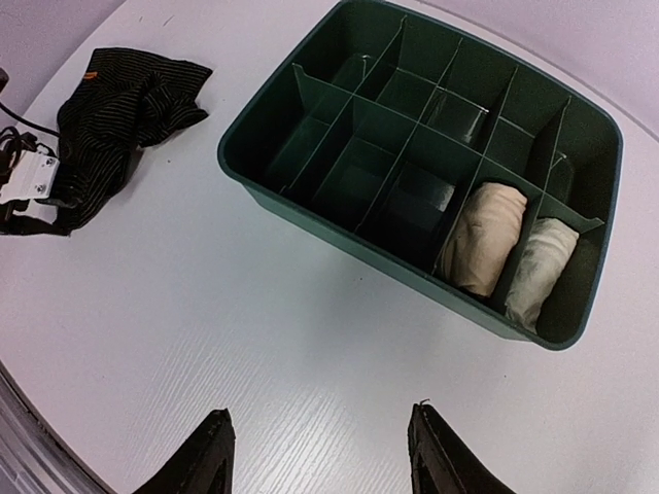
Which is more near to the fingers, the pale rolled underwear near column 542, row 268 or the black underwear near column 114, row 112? pale rolled underwear
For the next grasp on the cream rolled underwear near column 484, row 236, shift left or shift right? right
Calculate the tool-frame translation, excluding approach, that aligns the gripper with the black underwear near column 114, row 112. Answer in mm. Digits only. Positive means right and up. (-217, 77)
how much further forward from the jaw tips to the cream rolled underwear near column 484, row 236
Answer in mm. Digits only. 172
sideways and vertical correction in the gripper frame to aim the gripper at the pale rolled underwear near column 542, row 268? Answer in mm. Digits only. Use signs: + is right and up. (181, -38)
